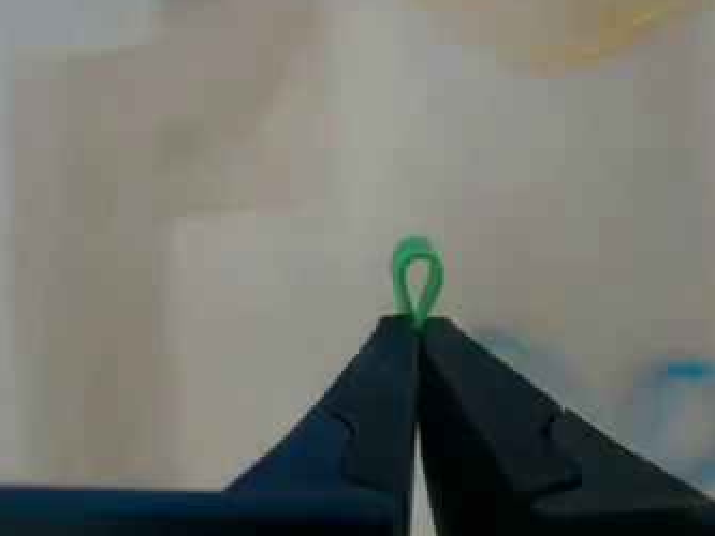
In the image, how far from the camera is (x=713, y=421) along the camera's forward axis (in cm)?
16.6

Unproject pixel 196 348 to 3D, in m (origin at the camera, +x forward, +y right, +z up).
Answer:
(0.186, -0.043, -0.021)

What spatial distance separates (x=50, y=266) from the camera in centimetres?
19.2

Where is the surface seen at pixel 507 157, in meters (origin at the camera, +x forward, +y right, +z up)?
(0.170, 0.036, 0.027)

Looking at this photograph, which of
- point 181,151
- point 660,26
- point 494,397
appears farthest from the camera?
point 181,151

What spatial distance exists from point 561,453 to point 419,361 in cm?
2.7

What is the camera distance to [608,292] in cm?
16.8

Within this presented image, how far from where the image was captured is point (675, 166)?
164mm

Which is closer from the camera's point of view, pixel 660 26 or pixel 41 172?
pixel 660 26

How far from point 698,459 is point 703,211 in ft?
0.191

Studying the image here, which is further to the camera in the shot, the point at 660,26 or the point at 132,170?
the point at 132,170

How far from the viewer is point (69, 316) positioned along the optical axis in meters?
0.192

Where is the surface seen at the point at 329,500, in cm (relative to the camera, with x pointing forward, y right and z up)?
(3.6, -0.1, -1.2)

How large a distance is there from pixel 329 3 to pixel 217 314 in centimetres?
8.6

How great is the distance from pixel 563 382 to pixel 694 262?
41 mm

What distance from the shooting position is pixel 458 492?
0.267ft

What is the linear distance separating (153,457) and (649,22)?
0.168 metres

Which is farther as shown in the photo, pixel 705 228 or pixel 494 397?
pixel 705 228

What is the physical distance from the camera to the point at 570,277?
170 mm

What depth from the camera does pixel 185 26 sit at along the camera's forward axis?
18.2 cm

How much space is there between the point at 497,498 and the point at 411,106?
0.123 metres

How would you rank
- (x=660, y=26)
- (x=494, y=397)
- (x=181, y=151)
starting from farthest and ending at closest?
(x=181, y=151) → (x=660, y=26) → (x=494, y=397)

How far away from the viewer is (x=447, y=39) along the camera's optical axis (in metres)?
0.171
